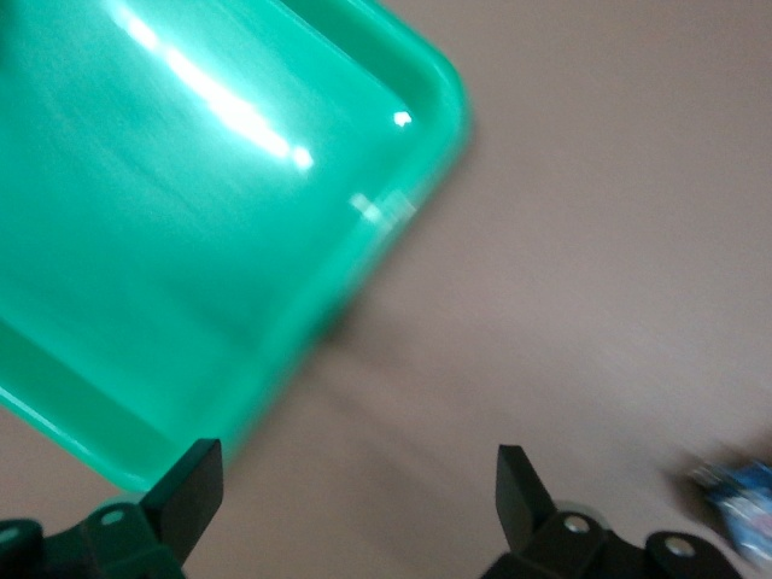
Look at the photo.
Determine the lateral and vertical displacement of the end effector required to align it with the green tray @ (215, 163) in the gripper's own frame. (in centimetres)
left 7.6 cm; up 12.1 cm
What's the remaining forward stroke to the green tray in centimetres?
7.8 cm
